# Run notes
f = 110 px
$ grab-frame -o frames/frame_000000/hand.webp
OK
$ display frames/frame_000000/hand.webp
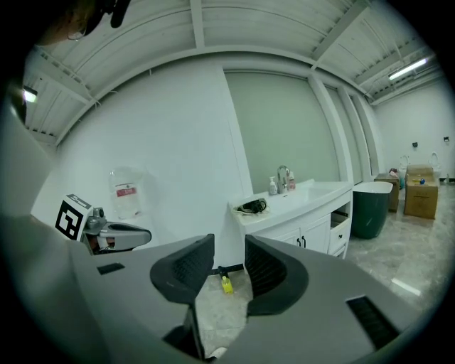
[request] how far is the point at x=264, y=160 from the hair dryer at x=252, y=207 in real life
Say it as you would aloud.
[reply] Seventy-one centimetres.
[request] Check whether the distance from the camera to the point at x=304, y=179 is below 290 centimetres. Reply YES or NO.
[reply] YES.
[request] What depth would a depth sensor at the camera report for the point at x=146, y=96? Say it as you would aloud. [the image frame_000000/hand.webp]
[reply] Ninety-one centimetres.
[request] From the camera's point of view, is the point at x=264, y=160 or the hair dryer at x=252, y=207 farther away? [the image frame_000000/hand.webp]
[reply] The point at x=264, y=160.
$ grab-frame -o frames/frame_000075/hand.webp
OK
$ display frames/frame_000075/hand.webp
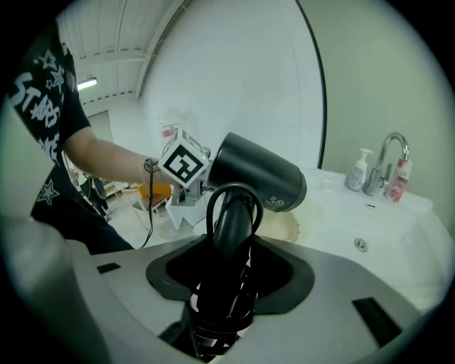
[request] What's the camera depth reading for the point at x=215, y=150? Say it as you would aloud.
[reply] Eighty-seven centimetres.
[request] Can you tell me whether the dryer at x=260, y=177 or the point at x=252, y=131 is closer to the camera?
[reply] The dryer at x=260, y=177.
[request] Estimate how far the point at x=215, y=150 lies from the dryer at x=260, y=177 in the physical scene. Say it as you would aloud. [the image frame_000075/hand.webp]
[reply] Eighty-one centimetres.
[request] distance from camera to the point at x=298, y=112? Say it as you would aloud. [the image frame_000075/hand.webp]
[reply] Thirty-nine centimetres.
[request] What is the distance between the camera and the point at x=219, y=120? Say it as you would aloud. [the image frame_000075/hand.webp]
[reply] Seventy-two centimetres.
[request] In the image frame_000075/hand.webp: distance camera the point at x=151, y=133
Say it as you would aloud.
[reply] One hundred eighty-one centimetres.
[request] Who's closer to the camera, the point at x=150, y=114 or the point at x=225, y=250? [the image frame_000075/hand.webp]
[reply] The point at x=225, y=250.
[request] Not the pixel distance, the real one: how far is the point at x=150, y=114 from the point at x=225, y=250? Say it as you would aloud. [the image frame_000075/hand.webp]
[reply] Two hundred forty-six centimetres.
